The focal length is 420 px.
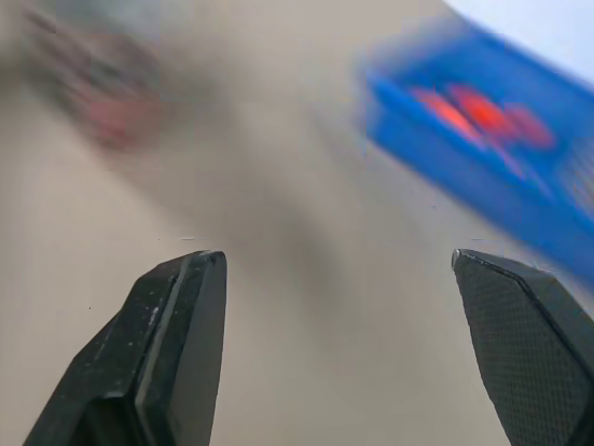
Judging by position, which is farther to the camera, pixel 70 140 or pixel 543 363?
pixel 70 140

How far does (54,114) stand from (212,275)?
0.28 m

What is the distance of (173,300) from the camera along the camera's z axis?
7.0 cm

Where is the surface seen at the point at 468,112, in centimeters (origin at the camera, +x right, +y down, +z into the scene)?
(18.1, -11.7, 44.3)

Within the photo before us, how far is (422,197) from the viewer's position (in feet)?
1.16

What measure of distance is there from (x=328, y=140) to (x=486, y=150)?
0.13 m

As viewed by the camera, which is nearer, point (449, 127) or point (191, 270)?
point (191, 270)

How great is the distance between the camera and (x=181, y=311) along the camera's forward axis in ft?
0.22

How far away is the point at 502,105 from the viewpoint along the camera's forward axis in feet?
1.57

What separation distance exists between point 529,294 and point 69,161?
287 millimetres

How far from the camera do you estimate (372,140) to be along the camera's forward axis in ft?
1.26

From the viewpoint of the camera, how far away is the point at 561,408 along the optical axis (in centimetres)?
6.1

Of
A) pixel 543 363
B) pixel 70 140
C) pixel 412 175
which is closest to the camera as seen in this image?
pixel 543 363

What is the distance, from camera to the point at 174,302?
0.229 feet

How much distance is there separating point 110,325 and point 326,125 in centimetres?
33.7

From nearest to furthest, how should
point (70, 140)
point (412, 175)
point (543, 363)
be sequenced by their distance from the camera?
1. point (543, 363)
2. point (70, 140)
3. point (412, 175)

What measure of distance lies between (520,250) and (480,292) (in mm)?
290

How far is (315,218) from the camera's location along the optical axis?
30.5cm

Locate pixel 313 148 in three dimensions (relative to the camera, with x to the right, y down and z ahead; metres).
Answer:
(0.014, -0.063, 0.356)

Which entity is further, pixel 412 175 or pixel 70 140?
pixel 412 175

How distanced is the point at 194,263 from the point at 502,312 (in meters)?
0.06

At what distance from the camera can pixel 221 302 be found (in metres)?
0.09

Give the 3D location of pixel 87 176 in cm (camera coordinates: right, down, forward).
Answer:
(-13.6, -3.1, 27.6)
